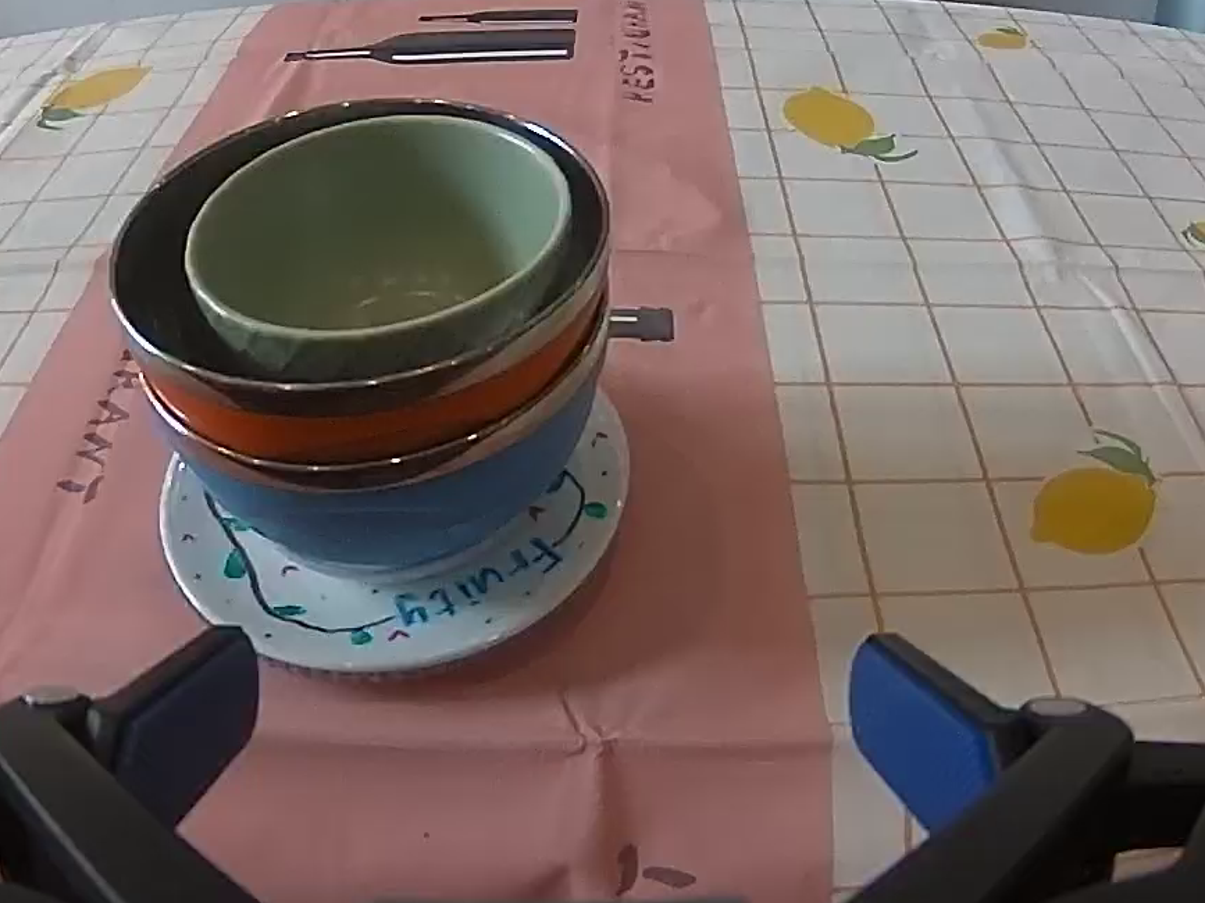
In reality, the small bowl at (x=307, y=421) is 4.6 in wide.
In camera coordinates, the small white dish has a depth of 11.0 in.
